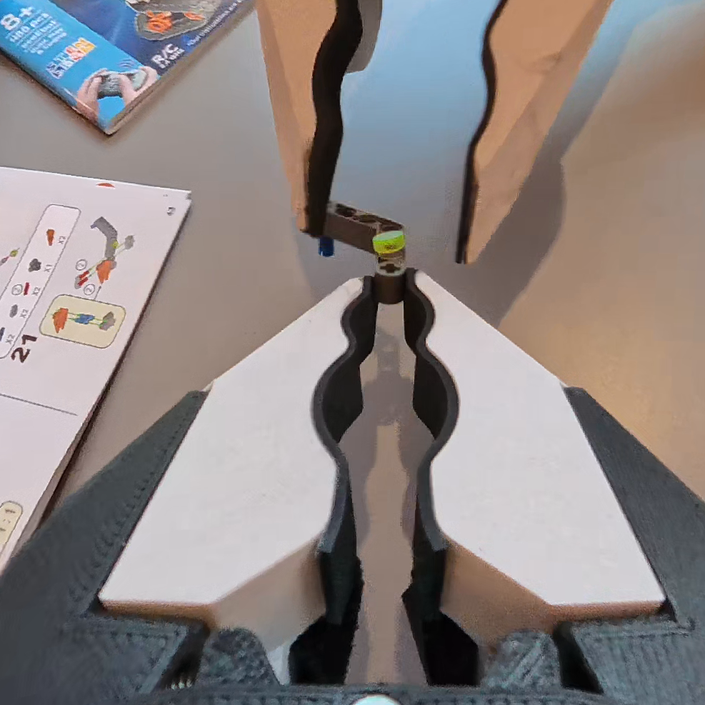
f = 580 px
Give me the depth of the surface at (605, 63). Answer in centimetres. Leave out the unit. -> 22.4
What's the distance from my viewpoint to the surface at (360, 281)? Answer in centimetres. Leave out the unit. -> 12.8
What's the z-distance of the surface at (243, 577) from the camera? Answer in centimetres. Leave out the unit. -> 6.9
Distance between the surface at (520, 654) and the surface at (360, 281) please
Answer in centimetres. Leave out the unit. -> 8.5
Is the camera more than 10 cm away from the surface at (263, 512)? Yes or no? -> no
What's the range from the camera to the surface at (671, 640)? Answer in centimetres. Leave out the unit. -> 5.9
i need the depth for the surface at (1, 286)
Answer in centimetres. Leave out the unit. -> 25.5
